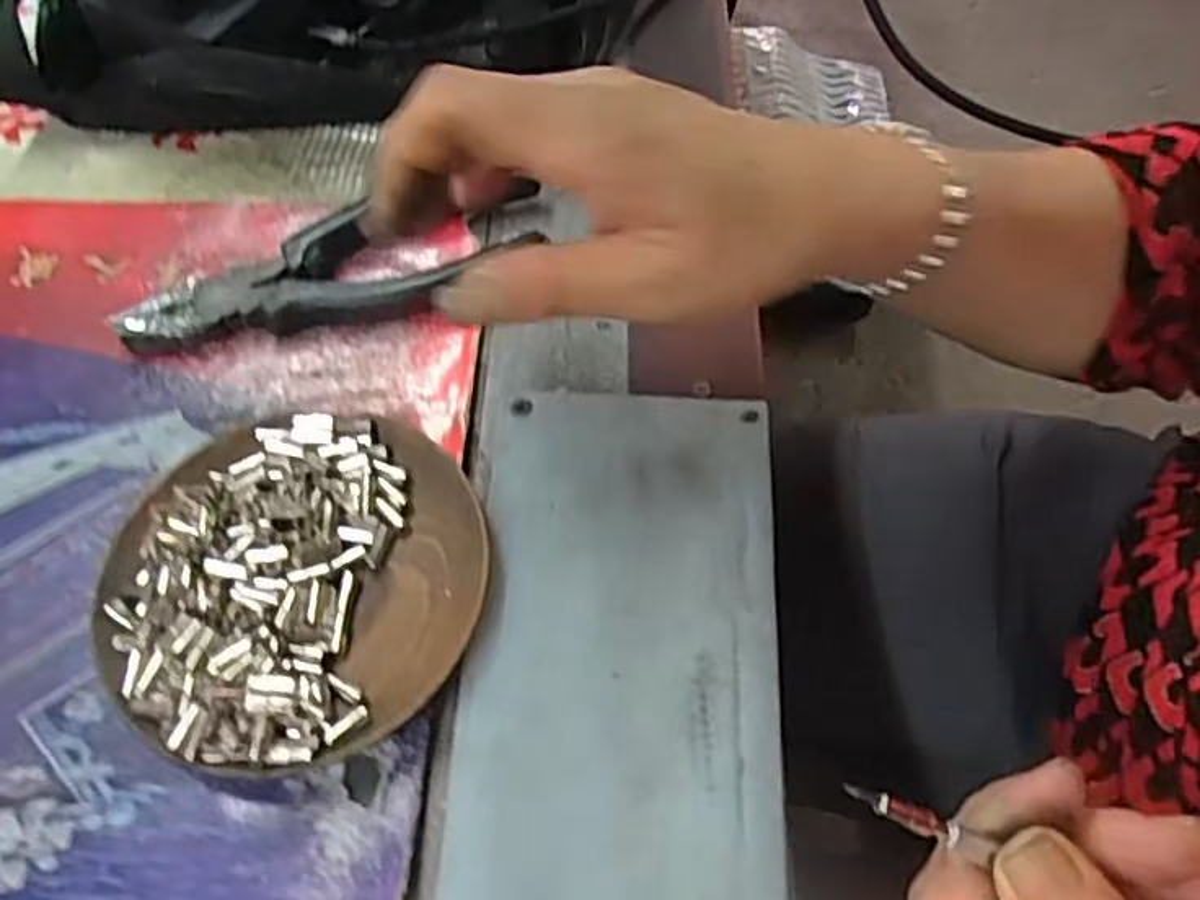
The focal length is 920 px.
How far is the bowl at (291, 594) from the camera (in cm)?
28.6
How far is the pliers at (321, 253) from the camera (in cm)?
35.0
